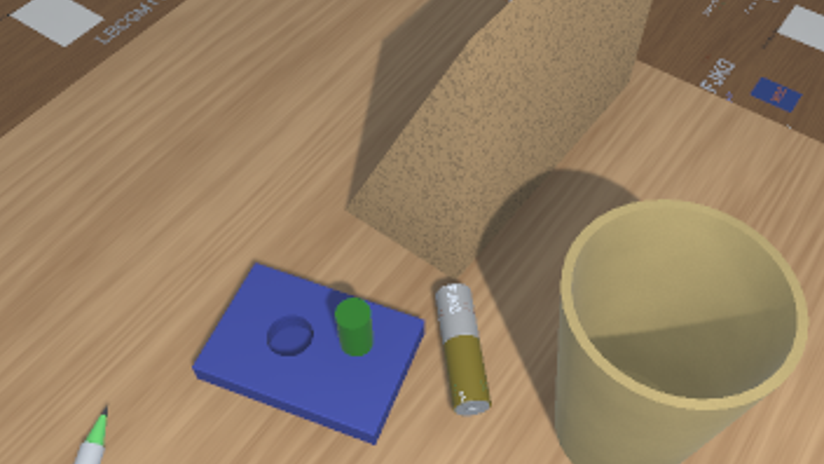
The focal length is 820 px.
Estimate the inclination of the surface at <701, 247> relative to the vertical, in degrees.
7
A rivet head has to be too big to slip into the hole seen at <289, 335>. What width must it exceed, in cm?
2
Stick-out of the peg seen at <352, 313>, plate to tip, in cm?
2
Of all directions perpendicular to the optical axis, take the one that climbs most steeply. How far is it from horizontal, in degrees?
36
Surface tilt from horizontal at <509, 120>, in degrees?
90
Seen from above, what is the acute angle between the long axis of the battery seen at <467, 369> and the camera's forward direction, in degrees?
6
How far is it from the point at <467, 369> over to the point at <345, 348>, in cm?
5
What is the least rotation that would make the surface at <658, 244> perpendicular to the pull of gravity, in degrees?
83
